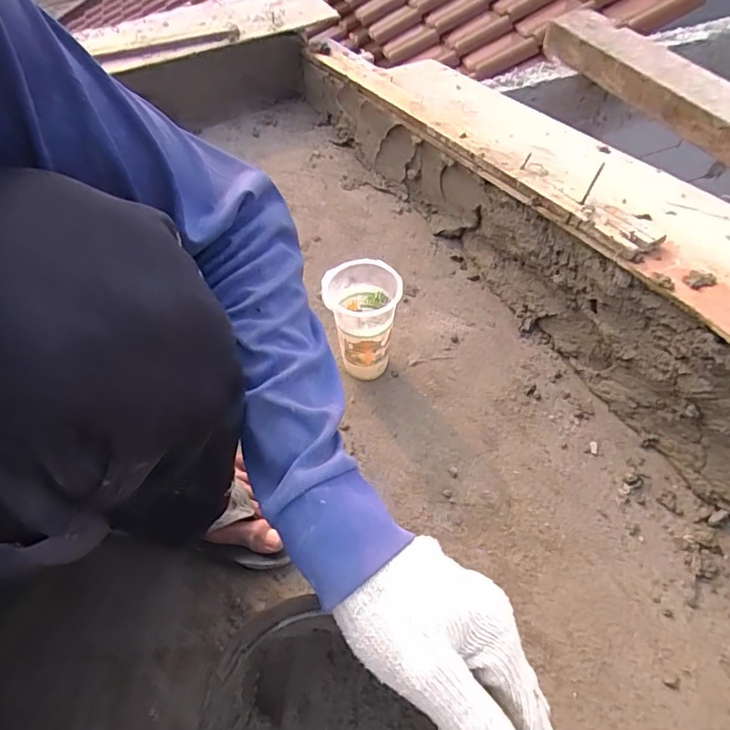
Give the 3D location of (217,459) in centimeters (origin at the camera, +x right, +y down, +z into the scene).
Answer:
(-11.5, 7.4, 40.9)

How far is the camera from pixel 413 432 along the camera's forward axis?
668 mm

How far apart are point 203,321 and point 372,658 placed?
0.186 meters

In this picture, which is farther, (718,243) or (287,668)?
(718,243)

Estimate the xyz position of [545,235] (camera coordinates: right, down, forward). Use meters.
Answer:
(0.233, -0.166, 0.673)

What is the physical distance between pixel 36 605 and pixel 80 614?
0.044m

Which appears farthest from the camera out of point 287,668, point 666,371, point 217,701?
point 666,371

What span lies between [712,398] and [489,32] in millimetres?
2215

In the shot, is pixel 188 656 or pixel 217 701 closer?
pixel 217 701

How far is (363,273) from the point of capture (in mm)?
647

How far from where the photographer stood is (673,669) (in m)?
0.504

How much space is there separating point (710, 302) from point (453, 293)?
1.153 feet

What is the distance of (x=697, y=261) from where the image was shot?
0.565 m

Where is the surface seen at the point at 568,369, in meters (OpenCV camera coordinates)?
(0.276, 0.006, 0.710)

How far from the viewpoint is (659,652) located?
0.513m

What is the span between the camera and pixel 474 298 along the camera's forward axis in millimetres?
795

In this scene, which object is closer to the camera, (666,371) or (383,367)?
(666,371)

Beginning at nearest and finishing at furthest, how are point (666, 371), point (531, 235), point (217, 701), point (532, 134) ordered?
1. point (217, 701)
2. point (666, 371)
3. point (531, 235)
4. point (532, 134)

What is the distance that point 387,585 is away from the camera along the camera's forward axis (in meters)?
0.272

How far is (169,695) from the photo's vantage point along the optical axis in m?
0.505

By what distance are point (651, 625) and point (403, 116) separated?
0.761m

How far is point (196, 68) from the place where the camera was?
1.031 meters

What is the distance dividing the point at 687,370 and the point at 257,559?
50.2 centimetres
